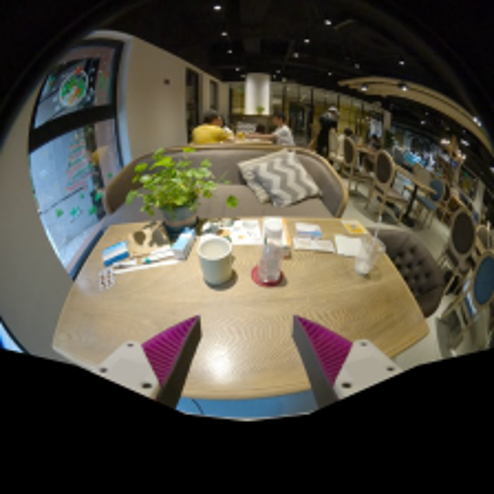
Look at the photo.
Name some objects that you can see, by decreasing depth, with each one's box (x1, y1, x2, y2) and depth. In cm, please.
- gray sofa: [104, 143, 348, 225], 144.8 cm
- gray chevron pillow: [254, 152, 322, 207], 129.4 cm
- blue and white box: [296, 223, 322, 238], 66.4 cm
- brown paper bag: [128, 221, 170, 258], 59.8 cm
- blue and white box: [172, 227, 196, 260], 56.8 cm
- green potted plant: [126, 148, 229, 234], 54.9 cm
- blue tissue pack: [101, 240, 130, 267], 54.0 cm
- white ceramic mug: [196, 236, 234, 284], 50.9 cm
- blister pill pack: [99, 267, 115, 291], 48.4 cm
- clear glass cup: [355, 236, 386, 276], 47.3 cm
- clear glass cup: [258, 243, 282, 282], 46.4 cm

